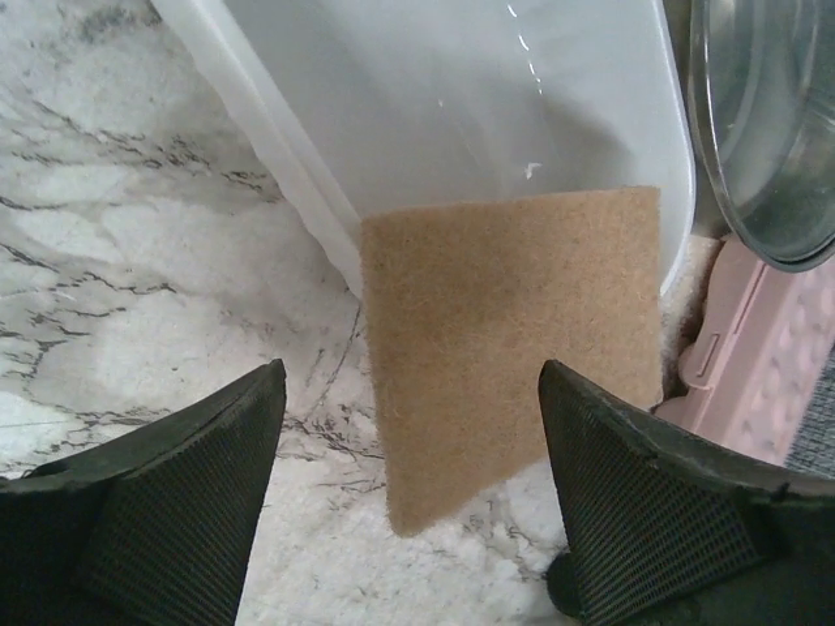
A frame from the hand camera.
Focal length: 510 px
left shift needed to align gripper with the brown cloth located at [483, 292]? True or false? false
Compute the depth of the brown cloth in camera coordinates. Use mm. approximately 164 mm
